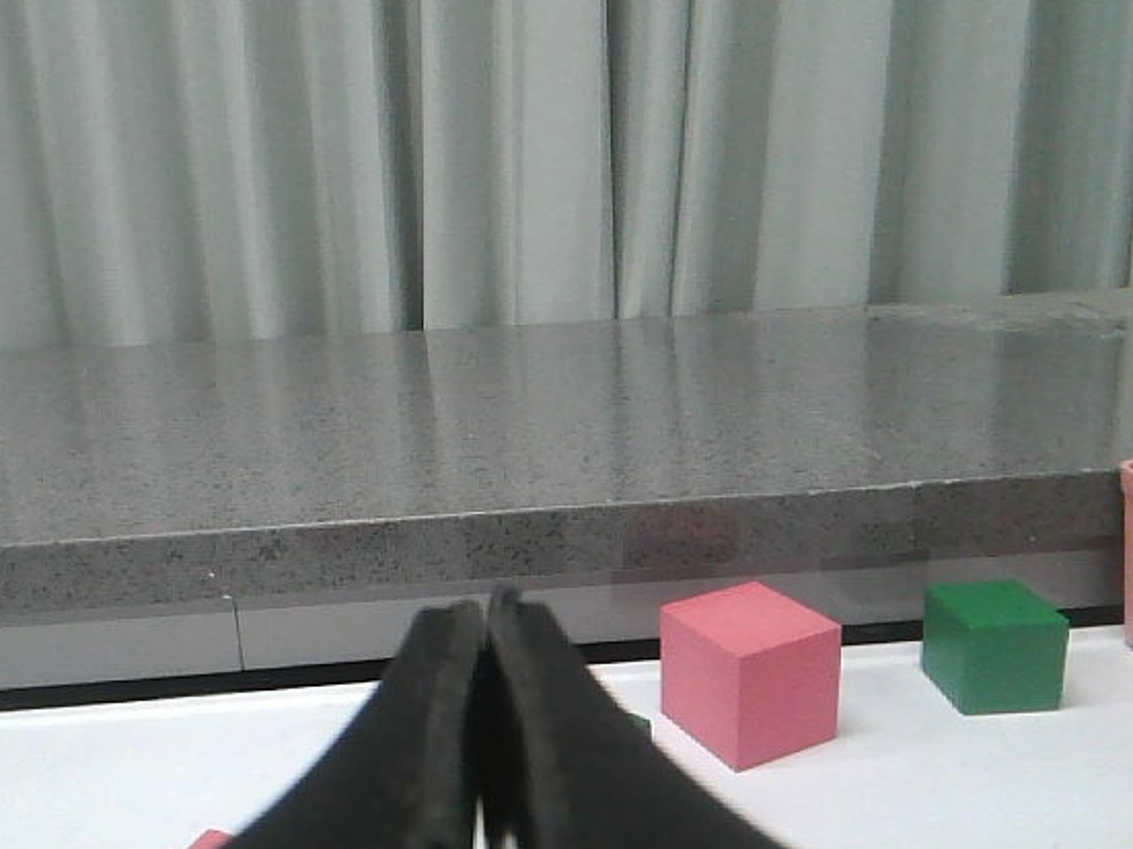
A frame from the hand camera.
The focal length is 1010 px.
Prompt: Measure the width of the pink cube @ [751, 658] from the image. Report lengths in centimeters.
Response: 8.4 cm.

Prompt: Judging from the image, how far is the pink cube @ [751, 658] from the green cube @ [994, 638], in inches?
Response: 5.2 in.

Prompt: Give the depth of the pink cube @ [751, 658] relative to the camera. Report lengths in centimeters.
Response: 45.7 cm.

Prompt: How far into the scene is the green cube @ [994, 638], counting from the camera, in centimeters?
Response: 49.4 cm.

